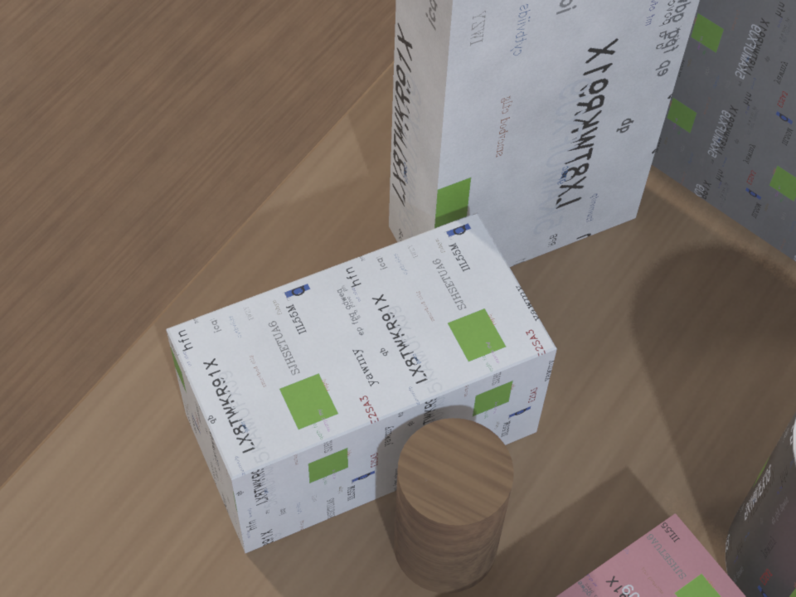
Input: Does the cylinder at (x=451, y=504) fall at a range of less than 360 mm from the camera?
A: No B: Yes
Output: A
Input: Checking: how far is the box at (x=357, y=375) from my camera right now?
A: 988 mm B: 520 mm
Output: B
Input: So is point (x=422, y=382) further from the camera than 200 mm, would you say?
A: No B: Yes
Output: B
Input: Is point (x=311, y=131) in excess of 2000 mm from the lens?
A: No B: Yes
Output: A
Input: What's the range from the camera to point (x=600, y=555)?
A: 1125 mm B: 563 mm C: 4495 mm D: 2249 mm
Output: B
